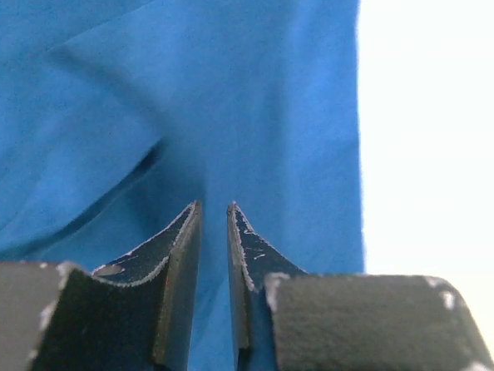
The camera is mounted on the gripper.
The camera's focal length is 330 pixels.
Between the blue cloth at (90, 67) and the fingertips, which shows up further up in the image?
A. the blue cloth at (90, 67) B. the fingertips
A. the blue cloth at (90, 67)
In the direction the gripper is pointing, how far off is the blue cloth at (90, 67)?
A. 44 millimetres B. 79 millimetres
B. 79 millimetres
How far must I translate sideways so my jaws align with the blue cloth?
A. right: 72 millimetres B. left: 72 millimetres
B. left: 72 millimetres
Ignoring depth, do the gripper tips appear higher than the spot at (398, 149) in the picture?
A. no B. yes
A. no
